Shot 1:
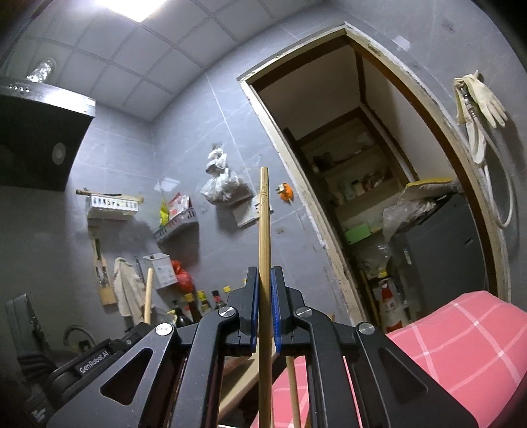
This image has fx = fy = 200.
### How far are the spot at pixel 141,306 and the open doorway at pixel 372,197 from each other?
2.016 metres

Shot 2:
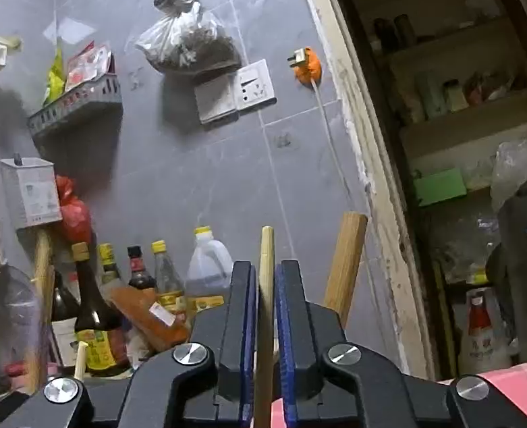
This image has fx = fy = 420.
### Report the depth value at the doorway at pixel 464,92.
1.784 metres

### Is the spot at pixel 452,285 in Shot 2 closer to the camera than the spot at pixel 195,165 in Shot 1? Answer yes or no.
No

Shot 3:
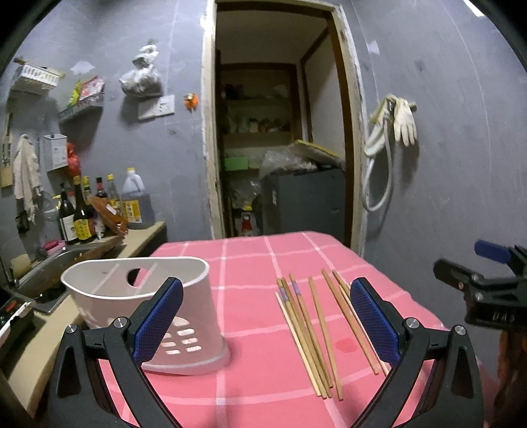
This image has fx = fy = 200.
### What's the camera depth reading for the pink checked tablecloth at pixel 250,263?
0.410 metres

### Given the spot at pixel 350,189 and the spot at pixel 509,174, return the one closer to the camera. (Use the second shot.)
The spot at pixel 350,189

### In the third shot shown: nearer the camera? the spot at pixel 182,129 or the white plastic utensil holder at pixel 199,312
The white plastic utensil holder at pixel 199,312

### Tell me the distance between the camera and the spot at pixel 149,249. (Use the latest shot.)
0.803 metres

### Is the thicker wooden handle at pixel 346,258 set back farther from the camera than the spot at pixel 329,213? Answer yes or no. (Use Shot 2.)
No

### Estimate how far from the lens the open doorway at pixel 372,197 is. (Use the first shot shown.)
1.776 metres

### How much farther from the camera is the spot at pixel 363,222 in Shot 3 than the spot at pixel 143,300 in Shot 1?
0.266 metres

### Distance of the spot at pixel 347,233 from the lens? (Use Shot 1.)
1.714 metres

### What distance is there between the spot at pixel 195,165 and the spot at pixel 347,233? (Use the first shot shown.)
1.389 metres

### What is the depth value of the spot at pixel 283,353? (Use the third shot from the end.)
0.068 metres

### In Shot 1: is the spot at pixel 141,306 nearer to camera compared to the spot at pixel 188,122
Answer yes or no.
Yes

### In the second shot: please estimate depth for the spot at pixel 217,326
0.092 metres

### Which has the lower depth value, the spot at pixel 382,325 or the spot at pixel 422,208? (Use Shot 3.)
The spot at pixel 382,325

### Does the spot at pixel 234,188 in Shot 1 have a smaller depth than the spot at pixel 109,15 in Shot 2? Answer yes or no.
Yes

